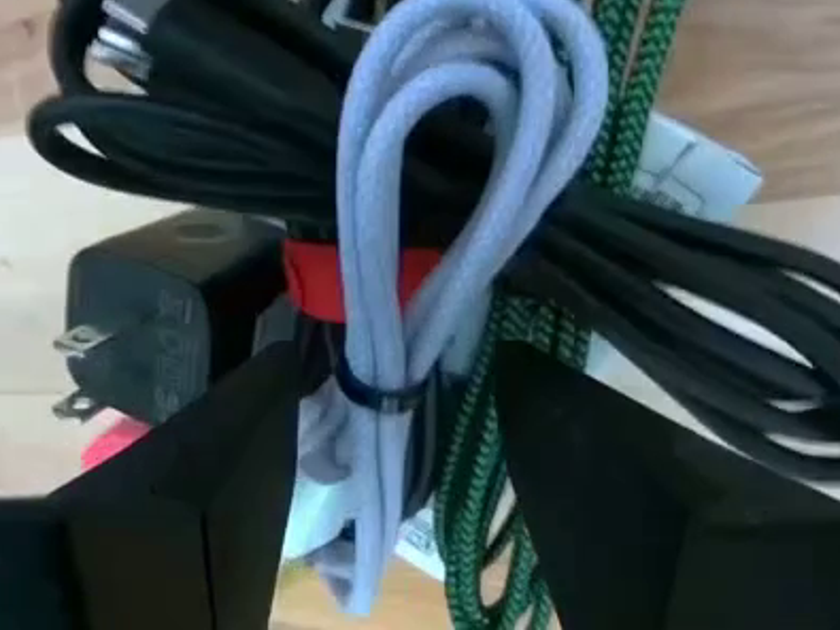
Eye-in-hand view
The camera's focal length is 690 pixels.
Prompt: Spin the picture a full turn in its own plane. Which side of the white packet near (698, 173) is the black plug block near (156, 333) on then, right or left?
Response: Left

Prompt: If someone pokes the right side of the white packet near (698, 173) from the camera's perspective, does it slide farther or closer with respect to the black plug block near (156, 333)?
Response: Closer

